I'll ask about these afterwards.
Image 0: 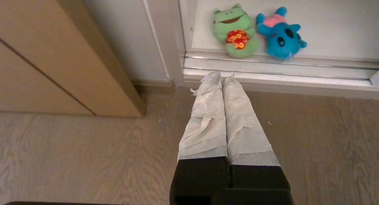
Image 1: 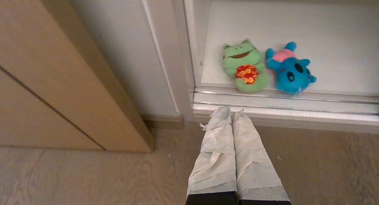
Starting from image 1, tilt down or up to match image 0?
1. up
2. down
2.
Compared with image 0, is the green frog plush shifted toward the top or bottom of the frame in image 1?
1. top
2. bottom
2.
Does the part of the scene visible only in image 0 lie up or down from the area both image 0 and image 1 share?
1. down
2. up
1.
